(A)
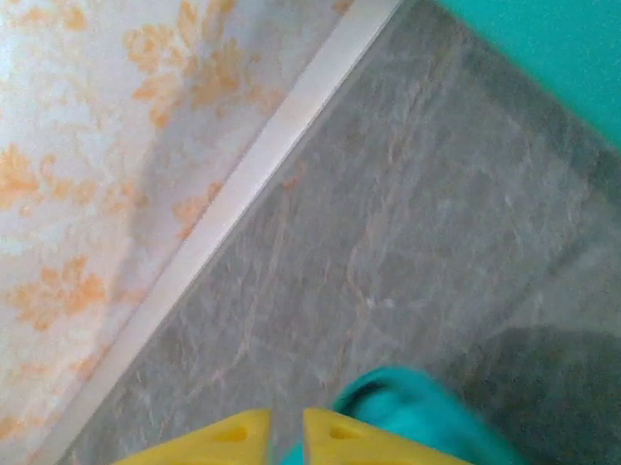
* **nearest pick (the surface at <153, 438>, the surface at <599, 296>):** the surface at <599, 296>
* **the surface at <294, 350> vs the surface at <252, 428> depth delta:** 119 millimetres
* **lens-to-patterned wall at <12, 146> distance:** 173 millimetres
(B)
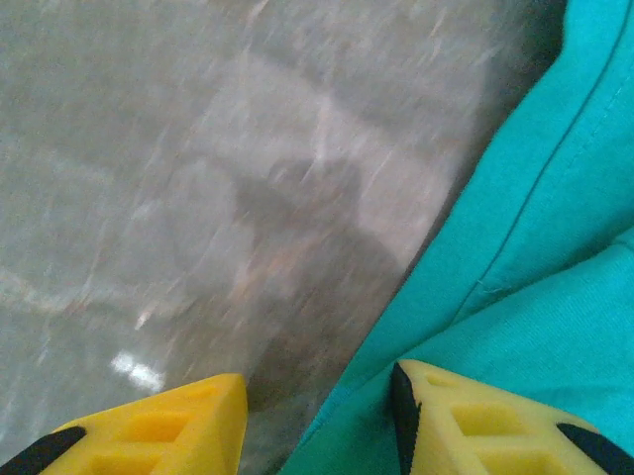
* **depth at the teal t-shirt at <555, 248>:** 93 millimetres
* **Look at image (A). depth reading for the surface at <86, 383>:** 295 millimetres
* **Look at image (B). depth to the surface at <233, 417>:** 82 millimetres
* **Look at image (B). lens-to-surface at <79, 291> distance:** 92 millimetres
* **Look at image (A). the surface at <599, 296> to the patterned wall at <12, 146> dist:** 201 millimetres
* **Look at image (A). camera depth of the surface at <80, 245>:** 228 millimetres
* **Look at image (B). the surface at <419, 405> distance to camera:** 71 millimetres
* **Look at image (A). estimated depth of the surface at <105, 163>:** 202 millimetres
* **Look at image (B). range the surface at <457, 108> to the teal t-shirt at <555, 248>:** 41 millimetres
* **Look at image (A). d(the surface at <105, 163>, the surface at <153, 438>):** 148 millimetres
